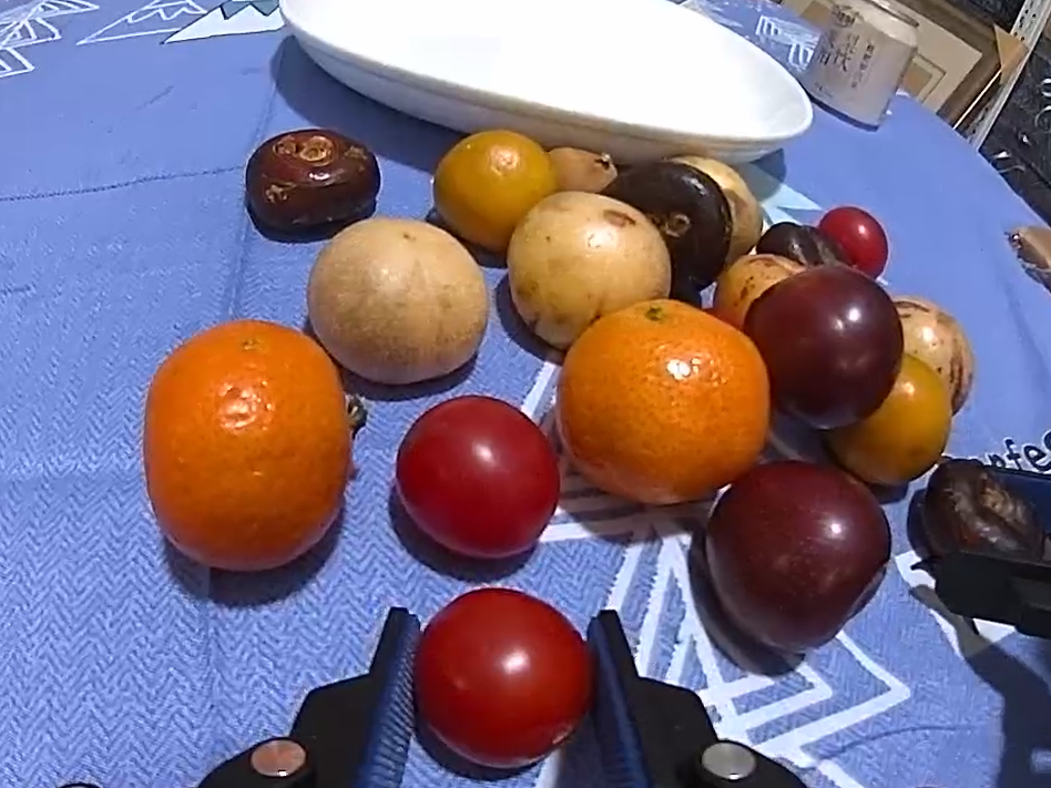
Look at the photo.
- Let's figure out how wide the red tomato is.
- 0.03 meters
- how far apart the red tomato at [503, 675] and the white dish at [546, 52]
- 0.33 meters
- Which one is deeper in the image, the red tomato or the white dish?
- The white dish
